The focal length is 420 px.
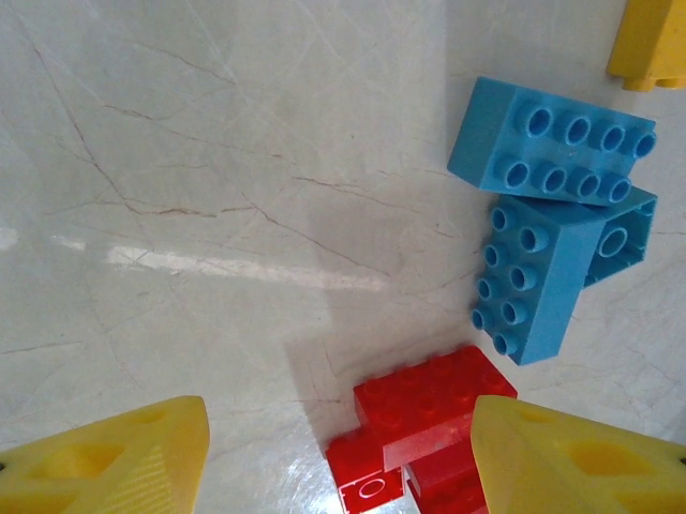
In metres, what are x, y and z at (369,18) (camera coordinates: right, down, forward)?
(0.009, -0.065, 0.114)

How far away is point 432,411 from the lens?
168 mm

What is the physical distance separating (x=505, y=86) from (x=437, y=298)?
0.286 feet

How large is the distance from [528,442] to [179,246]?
10.6cm

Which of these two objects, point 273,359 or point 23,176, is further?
point 273,359

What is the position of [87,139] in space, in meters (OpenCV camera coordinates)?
(-0.064, -0.030, 0.107)

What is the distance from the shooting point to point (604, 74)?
14.8 centimetres

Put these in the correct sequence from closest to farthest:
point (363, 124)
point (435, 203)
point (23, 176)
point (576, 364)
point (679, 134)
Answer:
point (23, 176) < point (363, 124) < point (435, 203) < point (679, 134) < point (576, 364)

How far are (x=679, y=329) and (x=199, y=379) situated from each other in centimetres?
28.7

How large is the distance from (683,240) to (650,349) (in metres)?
0.085

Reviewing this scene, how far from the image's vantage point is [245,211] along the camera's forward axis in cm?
13.0

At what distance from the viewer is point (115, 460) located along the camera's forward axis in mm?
64

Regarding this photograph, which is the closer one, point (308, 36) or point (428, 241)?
point (308, 36)

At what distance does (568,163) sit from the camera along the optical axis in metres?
0.138

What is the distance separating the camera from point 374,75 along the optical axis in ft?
0.401

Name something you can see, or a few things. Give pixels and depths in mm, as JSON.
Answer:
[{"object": "yellow lego", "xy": [651, 44], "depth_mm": 132}]

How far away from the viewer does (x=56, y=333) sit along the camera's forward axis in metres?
0.130

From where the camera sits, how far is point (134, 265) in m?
0.128
